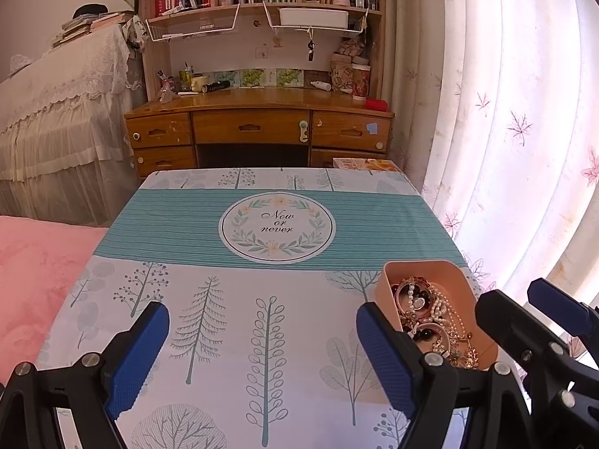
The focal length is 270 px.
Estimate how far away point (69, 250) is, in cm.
60.4
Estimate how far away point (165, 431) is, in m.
0.200
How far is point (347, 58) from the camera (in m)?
1.162
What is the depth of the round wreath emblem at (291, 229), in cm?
47.2
